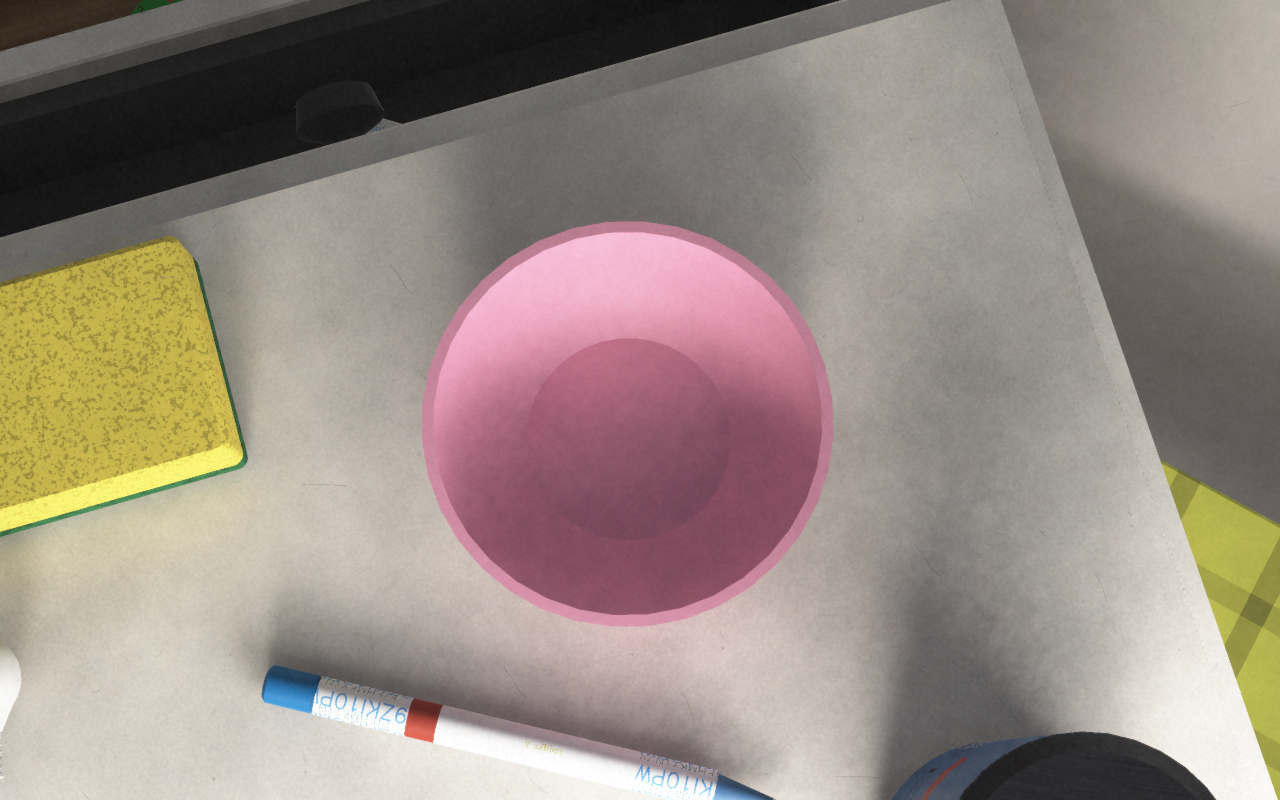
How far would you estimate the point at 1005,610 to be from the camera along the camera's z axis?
21.78 inches

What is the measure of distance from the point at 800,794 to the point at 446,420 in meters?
0.137

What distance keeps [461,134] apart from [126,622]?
0.165 metres

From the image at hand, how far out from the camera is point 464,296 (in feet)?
1.868

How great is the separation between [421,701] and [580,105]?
173 mm

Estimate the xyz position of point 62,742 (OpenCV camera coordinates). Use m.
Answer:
(-0.155, 0.092, 0.547)

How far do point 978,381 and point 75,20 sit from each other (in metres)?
0.473

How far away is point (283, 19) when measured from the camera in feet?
2.290

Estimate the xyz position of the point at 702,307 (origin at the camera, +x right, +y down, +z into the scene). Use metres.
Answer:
(0.017, -0.025, 0.555)

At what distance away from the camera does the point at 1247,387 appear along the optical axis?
1.383m

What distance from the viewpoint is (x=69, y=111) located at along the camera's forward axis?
0.700 metres

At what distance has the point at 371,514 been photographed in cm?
55.8

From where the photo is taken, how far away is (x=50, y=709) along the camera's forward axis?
54.9 centimetres

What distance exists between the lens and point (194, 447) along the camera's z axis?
535 mm

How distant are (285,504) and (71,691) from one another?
76 millimetres

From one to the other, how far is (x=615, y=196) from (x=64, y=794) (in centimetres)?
22.1

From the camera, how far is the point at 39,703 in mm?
549

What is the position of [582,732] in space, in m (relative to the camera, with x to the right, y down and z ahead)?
(-0.015, 0.089, 0.547)
